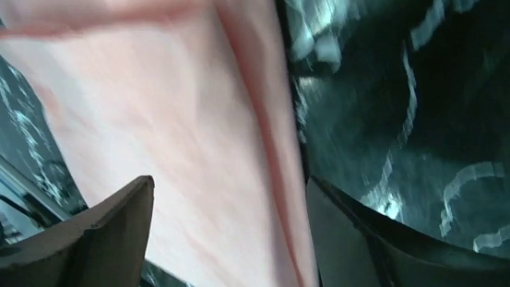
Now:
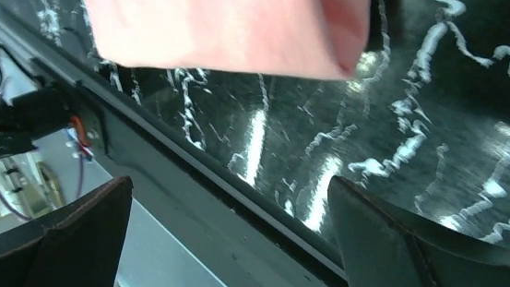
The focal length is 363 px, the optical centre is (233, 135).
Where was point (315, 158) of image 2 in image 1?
out of view
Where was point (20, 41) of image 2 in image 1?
[7, 171]
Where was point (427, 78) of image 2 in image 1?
out of view
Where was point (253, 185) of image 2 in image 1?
out of view
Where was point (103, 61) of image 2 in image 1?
hidden
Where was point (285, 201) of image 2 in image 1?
out of view
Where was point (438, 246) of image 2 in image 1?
on the gripper
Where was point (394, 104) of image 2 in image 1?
out of view
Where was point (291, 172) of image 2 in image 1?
out of view
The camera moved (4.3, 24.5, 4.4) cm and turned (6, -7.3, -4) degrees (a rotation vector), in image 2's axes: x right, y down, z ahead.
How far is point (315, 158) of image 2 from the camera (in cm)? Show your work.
In image 1: out of view, so can't triangulate
Estimated depth ~ 23.0 cm
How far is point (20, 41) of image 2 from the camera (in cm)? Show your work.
In image 1: (7, 171)
Lens distortion: small
Corrected for the turn = (7, 171) rotated by (-6, 7.3, 4) degrees = (61, 193)
Disparity in y = 193 - 41 = 152 px
Pixels from centre = 193 - 135 = 58 px
Depth = (focal length * move down - pixels from centre * move ahead) / disparity = (363 * 24.5 - 58 * 4.4) / 152 = (8893.5 - 255.2) / 152 = 8638.3 / 152 = 56.8 cm
